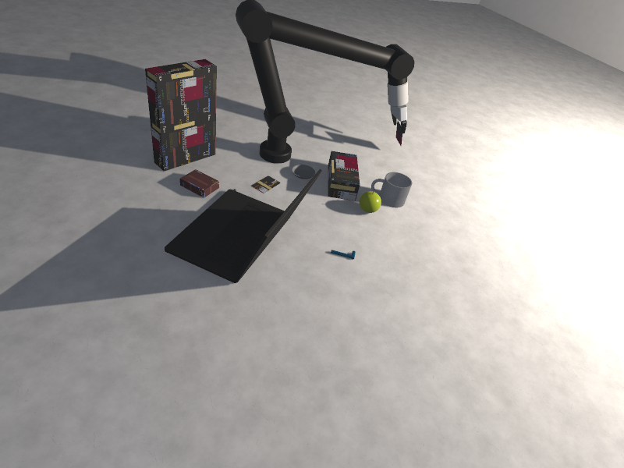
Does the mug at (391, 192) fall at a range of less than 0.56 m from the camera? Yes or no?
no
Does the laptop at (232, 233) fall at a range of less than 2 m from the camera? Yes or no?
yes
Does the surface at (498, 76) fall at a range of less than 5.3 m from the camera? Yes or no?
yes
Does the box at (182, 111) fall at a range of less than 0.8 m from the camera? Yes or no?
no
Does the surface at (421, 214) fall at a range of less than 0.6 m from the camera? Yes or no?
no
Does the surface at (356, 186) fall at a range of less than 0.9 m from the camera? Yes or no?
no
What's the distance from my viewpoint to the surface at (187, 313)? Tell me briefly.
Depth: 0.94 m.
